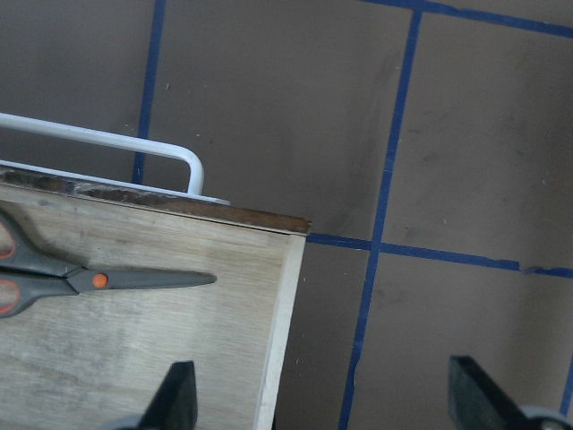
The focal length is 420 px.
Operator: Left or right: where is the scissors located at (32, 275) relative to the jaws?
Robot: left
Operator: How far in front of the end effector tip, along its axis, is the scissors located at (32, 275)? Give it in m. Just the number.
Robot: 0.13
